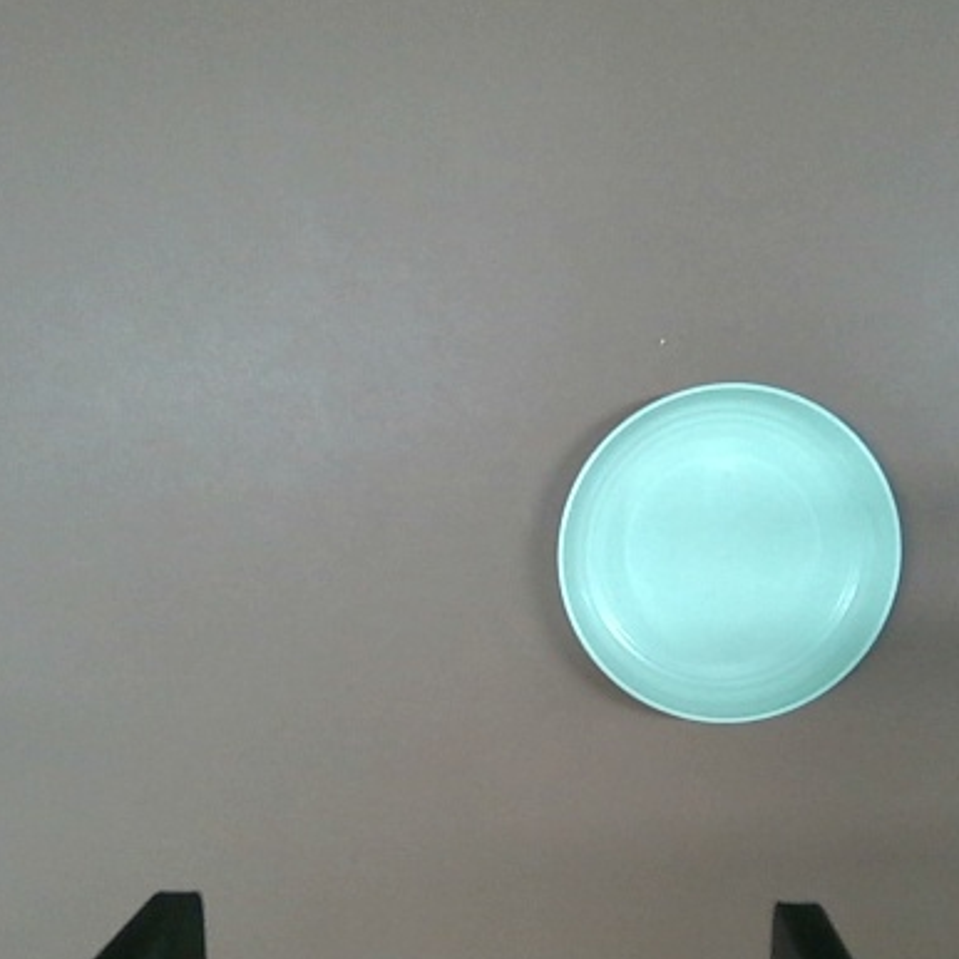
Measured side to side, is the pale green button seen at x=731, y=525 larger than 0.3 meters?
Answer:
nope
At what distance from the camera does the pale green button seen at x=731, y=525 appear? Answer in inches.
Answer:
21.2
